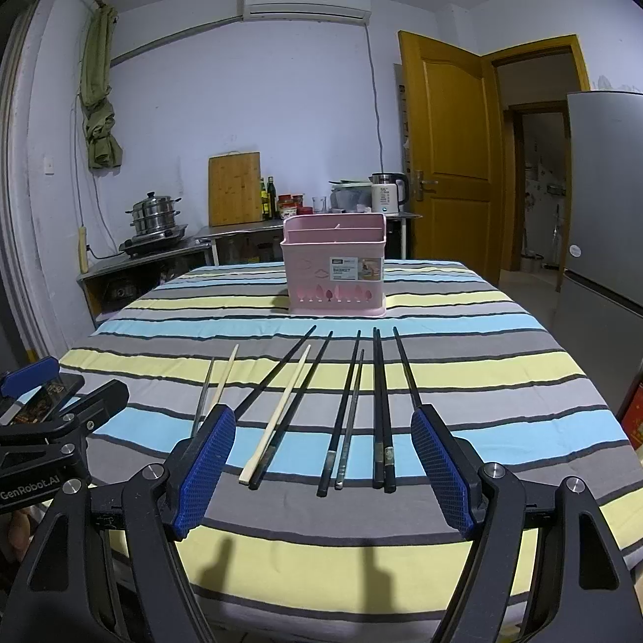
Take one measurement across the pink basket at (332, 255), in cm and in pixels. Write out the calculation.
Physical span ≈ 13.8 cm
Edge pixels: (285, 264), (383, 264)
Span in pixels = 383 - 285 = 98 px
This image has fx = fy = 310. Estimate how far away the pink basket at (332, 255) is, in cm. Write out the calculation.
Depth = focal length * physical span / span in pixels = 310 * 13.8 / 98 = 43.7 cm
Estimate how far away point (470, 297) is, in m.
0.462
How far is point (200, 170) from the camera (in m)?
1.543
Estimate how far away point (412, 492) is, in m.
0.179
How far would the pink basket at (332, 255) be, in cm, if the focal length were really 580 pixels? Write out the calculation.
Depth = focal length * physical span / span in pixels = 580 * 13.8 / 98 = 81.7 cm
